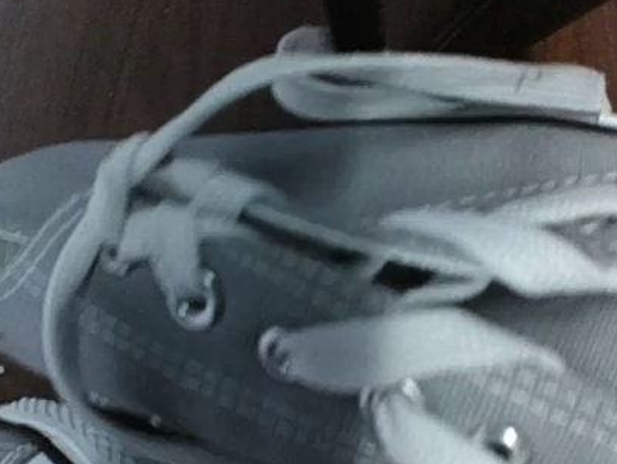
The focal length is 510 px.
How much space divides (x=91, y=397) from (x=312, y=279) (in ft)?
0.15

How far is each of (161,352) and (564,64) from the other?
118mm

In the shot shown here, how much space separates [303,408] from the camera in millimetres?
70

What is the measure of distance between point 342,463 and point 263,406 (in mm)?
14

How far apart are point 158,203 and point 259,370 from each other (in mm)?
31

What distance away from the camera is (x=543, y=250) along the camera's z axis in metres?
0.07

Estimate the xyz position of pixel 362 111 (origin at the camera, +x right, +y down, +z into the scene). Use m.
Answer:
(0.011, -0.026, 0.106)

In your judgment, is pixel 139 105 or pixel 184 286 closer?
pixel 184 286

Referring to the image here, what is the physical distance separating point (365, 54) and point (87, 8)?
0.16m

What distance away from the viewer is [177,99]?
0.16m

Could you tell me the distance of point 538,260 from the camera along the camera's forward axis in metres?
0.07

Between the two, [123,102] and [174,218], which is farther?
[123,102]

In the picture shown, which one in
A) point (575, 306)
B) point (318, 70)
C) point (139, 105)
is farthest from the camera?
point (139, 105)

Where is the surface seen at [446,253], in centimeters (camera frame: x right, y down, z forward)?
(2.0, 0.3, 7.1)

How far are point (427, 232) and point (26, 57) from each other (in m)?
0.22

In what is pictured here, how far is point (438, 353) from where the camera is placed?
0.06m

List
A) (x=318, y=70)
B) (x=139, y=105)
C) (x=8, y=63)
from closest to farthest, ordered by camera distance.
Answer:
(x=318, y=70)
(x=139, y=105)
(x=8, y=63)

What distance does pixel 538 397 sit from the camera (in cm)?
6.1

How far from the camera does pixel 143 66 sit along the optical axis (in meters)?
0.17

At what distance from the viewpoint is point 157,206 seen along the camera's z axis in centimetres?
8.1

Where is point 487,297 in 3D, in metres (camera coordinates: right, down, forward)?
(0.026, 0.009, 0.070)

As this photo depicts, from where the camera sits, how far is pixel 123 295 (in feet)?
0.27

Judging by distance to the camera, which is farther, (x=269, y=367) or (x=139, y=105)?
(x=139, y=105)
